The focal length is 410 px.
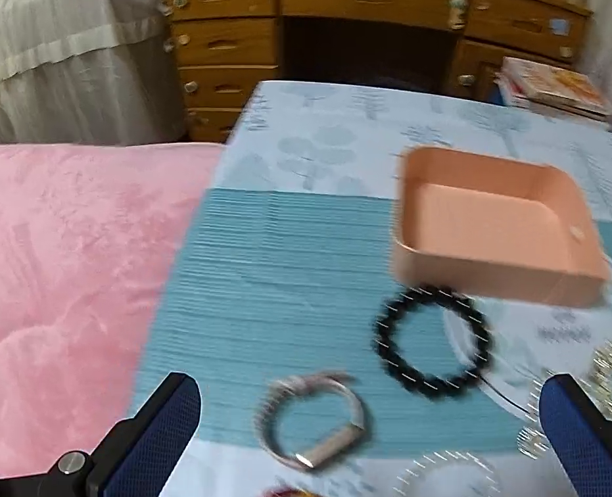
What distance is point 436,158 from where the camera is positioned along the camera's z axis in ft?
1.167

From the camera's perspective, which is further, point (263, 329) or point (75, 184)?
point (75, 184)

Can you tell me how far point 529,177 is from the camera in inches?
13.54

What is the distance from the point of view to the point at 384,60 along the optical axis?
1.312 m

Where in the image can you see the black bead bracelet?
[432,340]

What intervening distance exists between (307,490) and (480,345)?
0.161 meters

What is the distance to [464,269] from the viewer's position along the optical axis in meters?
0.279

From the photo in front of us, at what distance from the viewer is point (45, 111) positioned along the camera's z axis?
1.175 meters

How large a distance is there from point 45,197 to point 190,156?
27.3cm

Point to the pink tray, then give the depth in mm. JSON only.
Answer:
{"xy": [499, 271], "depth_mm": 272}

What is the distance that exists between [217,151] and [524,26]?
0.846 meters

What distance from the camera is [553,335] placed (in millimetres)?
275

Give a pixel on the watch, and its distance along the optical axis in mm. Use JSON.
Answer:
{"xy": [315, 426], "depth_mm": 249}

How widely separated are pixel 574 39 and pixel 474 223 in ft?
2.983

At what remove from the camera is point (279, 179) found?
1.299 feet

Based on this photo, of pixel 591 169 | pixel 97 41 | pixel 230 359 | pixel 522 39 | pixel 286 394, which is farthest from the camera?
pixel 97 41

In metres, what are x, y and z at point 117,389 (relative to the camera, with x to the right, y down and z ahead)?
(-0.214, 0.152, 0.397)

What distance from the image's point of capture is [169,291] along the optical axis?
0.321 m

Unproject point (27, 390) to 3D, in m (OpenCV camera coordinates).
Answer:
(-0.353, 0.166, 0.392)

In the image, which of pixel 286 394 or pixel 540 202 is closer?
pixel 286 394
